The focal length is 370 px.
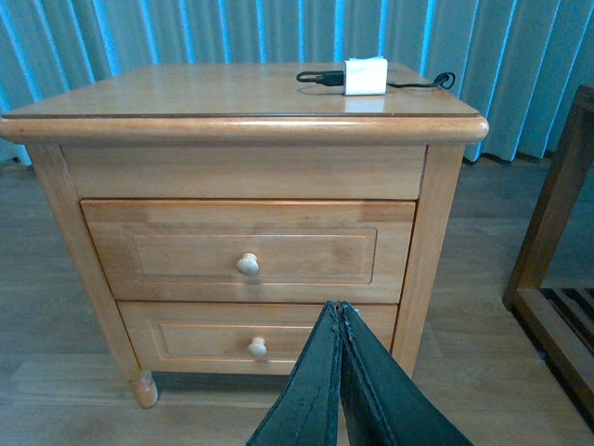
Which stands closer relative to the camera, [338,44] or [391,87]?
[391,87]

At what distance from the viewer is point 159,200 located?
410 mm

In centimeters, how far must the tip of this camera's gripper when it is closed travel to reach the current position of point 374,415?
4.0

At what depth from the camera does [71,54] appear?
1.251m

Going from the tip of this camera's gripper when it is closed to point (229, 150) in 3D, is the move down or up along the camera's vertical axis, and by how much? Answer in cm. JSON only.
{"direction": "up", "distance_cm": 10.0}

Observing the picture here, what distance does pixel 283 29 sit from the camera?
4.050ft

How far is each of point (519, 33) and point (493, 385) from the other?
119.4cm

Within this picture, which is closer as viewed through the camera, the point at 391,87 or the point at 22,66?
the point at 391,87

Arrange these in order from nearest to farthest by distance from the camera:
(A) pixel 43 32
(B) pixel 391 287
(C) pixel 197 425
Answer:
(B) pixel 391 287
(C) pixel 197 425
(A) pixel 43 32

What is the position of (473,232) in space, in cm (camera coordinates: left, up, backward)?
(-51.2, -1.5, -106.9)

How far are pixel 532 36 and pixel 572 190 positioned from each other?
870mm

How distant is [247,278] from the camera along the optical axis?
45.6 cm

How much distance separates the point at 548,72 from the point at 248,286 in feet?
4.604

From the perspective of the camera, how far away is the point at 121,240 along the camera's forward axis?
1.420 ft

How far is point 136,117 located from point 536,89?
148.8 cm

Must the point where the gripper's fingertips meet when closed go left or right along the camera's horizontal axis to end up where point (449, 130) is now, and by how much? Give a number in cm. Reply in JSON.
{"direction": "right", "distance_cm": 13.4}

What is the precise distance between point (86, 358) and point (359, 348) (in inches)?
31.64

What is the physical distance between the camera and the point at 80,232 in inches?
17.04

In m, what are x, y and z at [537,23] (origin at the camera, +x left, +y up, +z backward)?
(-0.787, 0.667, -1.198)

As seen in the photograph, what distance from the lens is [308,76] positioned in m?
0.545

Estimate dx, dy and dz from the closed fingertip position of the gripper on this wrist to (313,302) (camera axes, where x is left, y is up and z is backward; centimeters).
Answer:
(-1.2, -7.3, -37.3)

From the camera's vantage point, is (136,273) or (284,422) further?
(136,273)

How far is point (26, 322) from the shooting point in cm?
80.9

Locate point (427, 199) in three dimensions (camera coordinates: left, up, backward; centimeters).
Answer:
(-13.8, 3.0, -39.3)

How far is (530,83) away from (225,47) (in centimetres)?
107.4

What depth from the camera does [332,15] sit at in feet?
3.965

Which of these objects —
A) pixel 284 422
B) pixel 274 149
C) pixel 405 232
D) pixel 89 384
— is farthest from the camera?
pixel 89 384
